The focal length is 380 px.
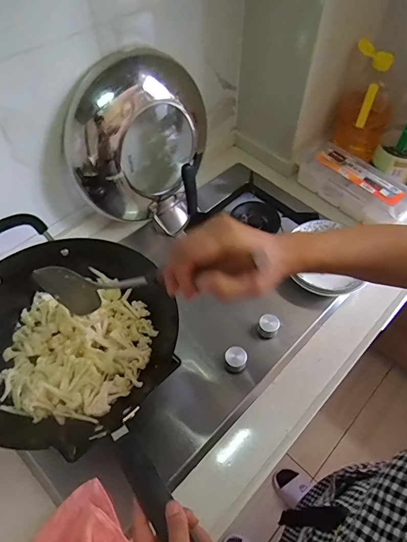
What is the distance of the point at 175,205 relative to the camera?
0.895m

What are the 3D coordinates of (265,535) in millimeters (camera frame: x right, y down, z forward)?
(191, 808, 1108)

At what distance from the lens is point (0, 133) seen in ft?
1.942

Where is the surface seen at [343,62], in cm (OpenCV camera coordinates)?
(30.2, -44.7, 79.9)

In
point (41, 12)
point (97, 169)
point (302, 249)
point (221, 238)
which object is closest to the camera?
point (221, 238)

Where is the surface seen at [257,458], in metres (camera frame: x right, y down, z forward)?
(0.138, 0.475, 0.930)

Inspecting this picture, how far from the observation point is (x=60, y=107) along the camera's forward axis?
2.049ft

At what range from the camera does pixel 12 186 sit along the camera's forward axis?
64.7 cm

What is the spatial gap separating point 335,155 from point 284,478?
3.351ft

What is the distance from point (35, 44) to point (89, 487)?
0.622 metres

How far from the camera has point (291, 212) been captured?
82.4cm

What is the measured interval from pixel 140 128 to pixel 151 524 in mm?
691

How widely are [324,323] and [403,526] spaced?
43.5 cm

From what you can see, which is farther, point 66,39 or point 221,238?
point 66,39

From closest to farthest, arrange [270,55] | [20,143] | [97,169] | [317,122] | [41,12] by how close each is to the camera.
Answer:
[41,12]
[20,143]
[97,169]
[317,122]
[270,55]

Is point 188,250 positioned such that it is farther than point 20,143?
No

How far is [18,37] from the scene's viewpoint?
537 millimetres

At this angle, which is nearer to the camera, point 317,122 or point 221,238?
point 221,238

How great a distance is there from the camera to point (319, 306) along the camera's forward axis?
749 millimetres

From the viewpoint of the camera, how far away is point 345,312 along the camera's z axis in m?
0.672

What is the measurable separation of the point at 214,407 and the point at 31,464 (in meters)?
0.372

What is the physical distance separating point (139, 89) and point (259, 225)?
350 millimetres

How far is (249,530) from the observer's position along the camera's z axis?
43.81 inches
